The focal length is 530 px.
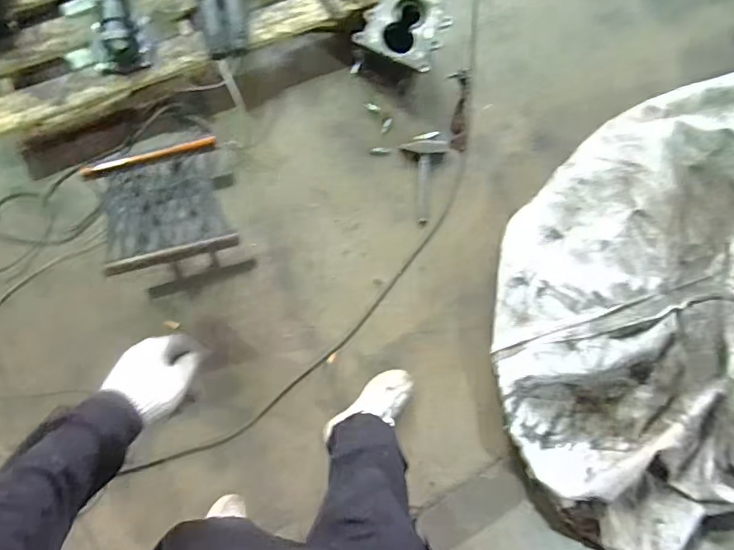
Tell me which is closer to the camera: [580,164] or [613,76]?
[580,164]

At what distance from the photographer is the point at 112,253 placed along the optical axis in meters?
1.082

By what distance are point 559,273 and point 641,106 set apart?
57.5cm

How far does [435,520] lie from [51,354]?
1045 mm

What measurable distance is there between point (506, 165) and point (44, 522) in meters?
1.402

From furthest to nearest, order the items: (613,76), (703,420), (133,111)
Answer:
(613,76) → (133,111) → (703,420)

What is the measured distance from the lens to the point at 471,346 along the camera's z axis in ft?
4.708

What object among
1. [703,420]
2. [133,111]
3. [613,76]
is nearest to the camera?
[703,420]

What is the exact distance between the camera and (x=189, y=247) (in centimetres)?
105.7

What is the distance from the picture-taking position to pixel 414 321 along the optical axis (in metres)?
1.437

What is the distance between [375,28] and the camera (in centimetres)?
135.5

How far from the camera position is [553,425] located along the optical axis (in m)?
1.300

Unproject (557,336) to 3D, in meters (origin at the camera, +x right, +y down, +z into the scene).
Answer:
(0.427, 0.140, 1.273)

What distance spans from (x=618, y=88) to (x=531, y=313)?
0.779m

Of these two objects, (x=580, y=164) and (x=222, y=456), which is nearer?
(x=222, y=456)

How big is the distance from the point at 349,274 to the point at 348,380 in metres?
0.275

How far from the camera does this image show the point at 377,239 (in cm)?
142.8

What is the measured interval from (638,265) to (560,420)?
398mm

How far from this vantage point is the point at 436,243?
58.20 inches

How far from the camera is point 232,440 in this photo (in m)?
1.316

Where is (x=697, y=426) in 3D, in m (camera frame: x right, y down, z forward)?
(0.690, 0.321, 1.224)

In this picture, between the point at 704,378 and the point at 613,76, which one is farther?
the point at 613,76

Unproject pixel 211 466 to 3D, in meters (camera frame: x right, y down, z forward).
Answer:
(-0.392, 0.479, 1.295)
